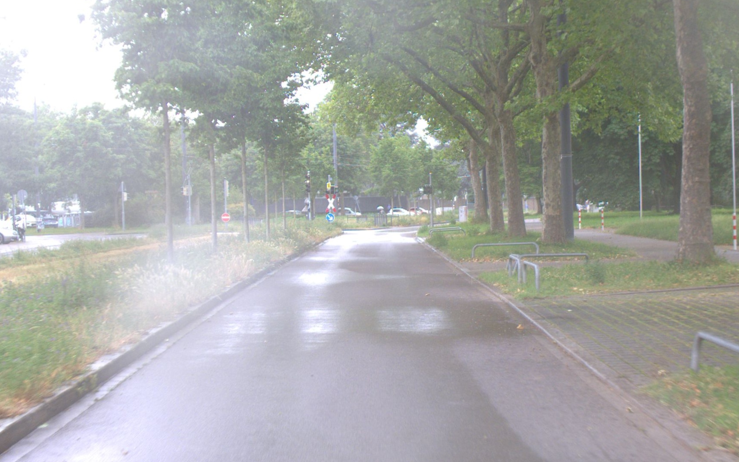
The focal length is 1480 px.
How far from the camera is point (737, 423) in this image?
944cm

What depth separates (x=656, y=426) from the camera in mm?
10221

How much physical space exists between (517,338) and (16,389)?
740 cm

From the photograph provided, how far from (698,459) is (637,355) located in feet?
16.8

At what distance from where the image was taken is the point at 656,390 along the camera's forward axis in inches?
464

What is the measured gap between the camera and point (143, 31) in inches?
946

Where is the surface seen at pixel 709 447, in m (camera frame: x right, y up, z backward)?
(2.15, -1.36, -9.36)

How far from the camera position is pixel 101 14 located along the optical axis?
23545 millimetres

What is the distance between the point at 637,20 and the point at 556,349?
785 inches

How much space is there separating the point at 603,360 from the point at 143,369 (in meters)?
4.31

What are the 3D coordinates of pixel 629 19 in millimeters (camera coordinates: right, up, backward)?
(5363, 4327, -30407)

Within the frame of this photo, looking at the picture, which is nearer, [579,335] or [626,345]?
[626,345]

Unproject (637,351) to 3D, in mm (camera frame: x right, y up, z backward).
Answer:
(2628, -1169, -14527)

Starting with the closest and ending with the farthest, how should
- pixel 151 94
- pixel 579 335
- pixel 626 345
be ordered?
pixel 626 345
pixel 579 335
pixel 151 94

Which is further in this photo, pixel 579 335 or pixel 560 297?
pixel 560 297

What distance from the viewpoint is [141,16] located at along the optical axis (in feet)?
75.2

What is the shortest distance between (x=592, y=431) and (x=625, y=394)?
6.24 ft

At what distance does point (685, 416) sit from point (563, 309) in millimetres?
8903

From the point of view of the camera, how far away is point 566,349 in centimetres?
1542

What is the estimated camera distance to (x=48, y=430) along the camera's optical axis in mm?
9888

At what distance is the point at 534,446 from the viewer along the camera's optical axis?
9442 millimetres

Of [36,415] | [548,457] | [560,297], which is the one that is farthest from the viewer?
[560,297]

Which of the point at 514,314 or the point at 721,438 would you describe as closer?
the point at 721,438
